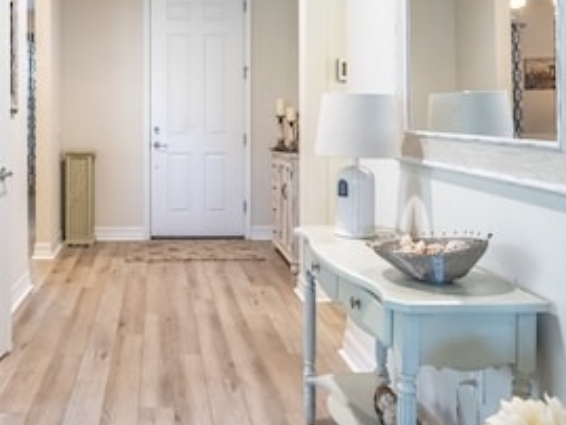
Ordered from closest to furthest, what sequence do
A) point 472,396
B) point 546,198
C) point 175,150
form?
point 546,198 → point 472,396 → point 175,150

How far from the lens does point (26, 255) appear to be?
4006 mm

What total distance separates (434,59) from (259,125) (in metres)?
3.70

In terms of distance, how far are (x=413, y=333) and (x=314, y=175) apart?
8.31 feet

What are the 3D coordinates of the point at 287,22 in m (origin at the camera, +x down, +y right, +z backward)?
(-1.81, 0.03, -5.66)

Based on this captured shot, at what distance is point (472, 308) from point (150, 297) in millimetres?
2754

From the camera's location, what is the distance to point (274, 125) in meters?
5.78

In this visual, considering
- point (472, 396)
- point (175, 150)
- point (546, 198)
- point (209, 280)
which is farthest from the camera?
point (175, 150)

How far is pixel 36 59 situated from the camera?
467 cm

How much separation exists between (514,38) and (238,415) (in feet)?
5.71

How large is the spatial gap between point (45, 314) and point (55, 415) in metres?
1.27

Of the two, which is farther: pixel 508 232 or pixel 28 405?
pixel 28 405

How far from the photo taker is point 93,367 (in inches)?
115

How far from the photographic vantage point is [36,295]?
396 cm

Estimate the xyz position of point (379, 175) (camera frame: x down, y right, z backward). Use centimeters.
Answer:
(-17, 39, -273)

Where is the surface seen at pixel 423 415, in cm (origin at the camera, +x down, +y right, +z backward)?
(70, 47, -244)

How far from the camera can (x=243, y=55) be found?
18.5 feet

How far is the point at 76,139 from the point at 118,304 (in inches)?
86.1

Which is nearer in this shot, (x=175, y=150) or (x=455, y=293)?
(x=455, y=293)

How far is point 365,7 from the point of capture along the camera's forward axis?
2.77 meters

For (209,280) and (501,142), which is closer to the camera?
(501,142)

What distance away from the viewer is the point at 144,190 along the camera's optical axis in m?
5.62

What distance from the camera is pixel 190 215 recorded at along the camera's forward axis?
5.76 meters
